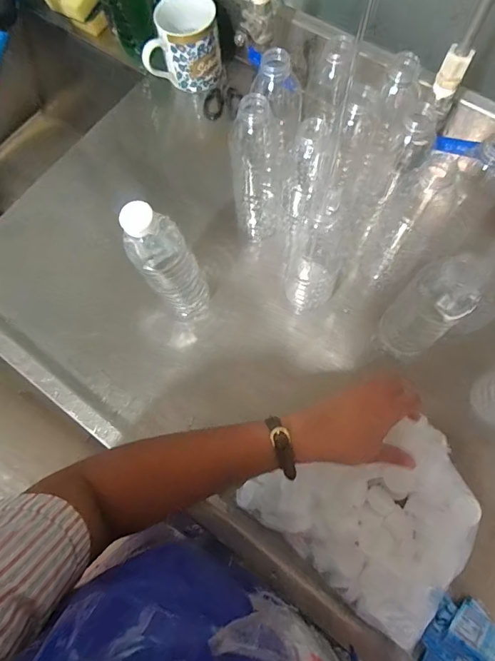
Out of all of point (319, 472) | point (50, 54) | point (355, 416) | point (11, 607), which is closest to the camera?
point (11, 607)

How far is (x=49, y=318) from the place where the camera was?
1.859ft

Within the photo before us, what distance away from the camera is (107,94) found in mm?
852

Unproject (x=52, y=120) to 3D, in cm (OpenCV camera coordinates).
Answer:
(-51.7, -55.5, 110.6)

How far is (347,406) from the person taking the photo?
41.1cm

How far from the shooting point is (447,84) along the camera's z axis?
440 millimetres

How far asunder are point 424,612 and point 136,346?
1.455 ft

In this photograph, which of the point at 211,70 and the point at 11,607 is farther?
the point at 211,70

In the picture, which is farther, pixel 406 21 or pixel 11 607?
pixel 406 21

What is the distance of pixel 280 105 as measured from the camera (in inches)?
17.96

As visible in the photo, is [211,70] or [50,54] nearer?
[211,70]

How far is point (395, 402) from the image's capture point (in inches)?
16.48

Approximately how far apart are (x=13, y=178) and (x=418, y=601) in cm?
124.5

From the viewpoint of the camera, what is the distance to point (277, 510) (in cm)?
44.3

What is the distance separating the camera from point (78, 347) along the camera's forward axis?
1.837ft

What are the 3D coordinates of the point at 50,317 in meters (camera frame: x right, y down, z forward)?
(-0.268, -0.018, 0.567)

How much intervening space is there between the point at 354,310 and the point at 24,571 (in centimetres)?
44.0

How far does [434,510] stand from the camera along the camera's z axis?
17.57 inches

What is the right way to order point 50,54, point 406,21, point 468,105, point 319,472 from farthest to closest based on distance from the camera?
point 50,54, point 406,21, point 468,105, point 319,472

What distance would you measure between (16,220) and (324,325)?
1.522 feet

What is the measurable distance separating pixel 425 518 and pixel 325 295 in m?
0.279

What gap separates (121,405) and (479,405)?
16.78 inches

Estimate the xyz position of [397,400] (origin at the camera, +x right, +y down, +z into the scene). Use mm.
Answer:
(151, 70, 421)
